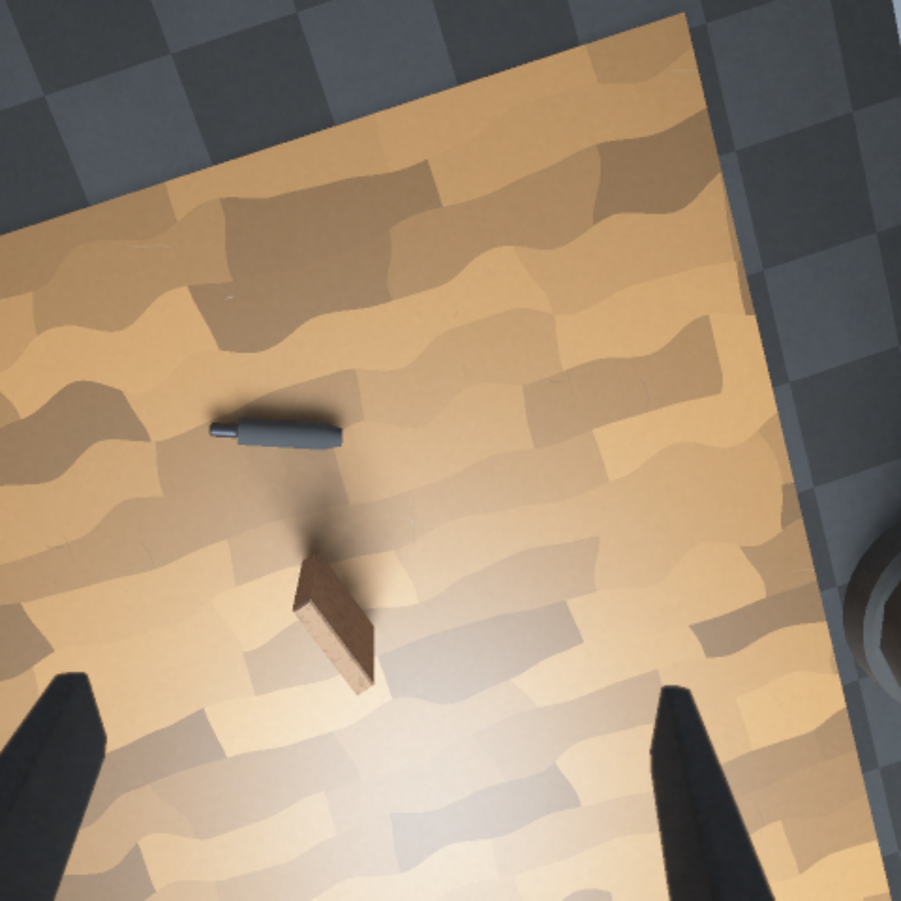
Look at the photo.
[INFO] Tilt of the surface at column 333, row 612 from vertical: 1°
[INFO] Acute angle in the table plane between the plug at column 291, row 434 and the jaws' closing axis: 4°
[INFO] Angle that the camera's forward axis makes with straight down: 15°
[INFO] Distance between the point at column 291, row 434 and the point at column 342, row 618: 3 inches
